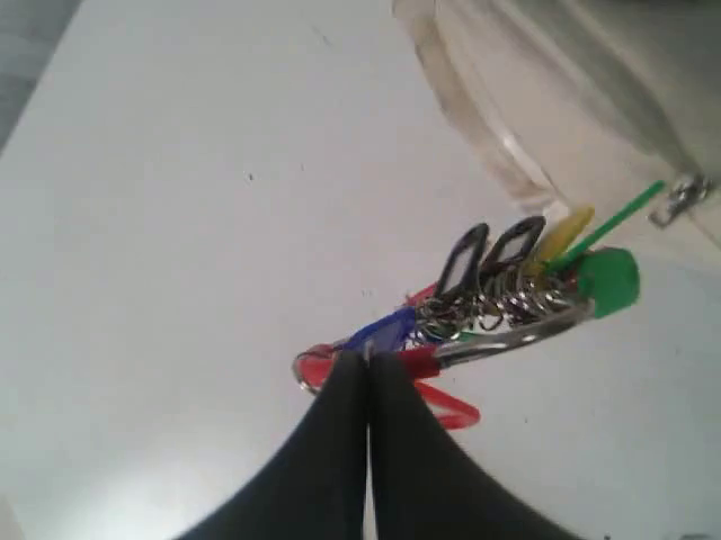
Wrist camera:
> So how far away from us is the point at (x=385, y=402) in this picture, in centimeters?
about 9.3 cm
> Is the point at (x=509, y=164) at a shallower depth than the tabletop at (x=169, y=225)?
yes
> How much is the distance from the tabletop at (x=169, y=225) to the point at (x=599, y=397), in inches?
about 15.4 in
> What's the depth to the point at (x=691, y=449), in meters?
about 0.323 m
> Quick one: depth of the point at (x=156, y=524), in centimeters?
about 55.6 cm
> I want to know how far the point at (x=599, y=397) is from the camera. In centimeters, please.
about 34.7 cm
